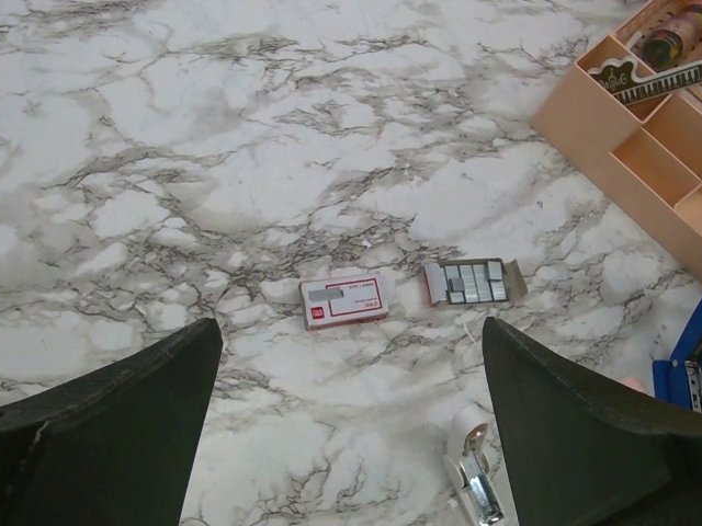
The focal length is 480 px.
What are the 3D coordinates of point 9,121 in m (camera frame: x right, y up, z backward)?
(-0.293, 0.122, -0.419)

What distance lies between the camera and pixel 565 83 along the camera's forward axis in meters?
0.439

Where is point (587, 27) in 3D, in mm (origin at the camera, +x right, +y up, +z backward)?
(291, 290, -570)

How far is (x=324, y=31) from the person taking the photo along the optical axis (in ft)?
1.658

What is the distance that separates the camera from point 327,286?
389 millimetres

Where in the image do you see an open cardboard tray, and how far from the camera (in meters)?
(514, 283), 0.428 meters

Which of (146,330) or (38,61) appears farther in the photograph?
(38,61)

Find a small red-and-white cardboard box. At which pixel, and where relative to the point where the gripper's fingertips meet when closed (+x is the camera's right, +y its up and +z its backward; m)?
(344, 299), offset (-0.004, -0.009, -0.238)

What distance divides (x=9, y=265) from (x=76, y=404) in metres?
0.365

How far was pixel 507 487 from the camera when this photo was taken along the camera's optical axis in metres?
0.367

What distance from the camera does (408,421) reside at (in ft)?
1.229

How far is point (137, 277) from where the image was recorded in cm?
38.5

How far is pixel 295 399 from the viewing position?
369 millimetres

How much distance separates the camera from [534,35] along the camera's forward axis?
0.551m

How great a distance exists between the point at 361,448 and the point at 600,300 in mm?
264

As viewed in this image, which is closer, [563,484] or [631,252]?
[563,484]

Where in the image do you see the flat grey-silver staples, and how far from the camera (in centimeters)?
(471, 281), 42.0 centimeters

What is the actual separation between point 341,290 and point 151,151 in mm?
211

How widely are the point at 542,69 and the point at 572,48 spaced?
5.9 centimetres

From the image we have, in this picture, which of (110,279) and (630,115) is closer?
(110,279)
